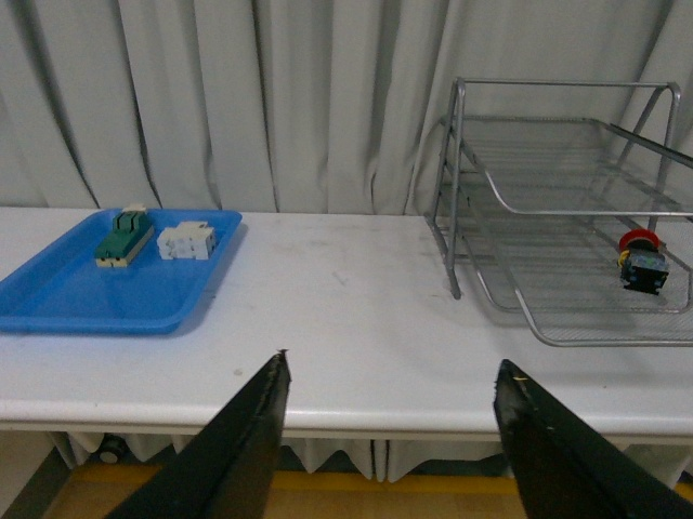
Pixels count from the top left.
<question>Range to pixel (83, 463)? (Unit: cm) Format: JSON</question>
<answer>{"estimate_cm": 118.0}</answer>
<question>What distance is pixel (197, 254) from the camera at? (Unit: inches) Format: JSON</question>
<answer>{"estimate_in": 25.8}</answer>
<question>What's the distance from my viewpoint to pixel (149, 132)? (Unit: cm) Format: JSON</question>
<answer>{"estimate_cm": 72.6}</answer>
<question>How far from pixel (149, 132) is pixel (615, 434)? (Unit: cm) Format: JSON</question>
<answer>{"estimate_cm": 77.3}</answer>
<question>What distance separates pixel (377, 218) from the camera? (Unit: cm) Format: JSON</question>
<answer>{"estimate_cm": 80.3}</answer>
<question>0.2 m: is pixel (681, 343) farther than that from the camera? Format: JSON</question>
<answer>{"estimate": true}</answer>
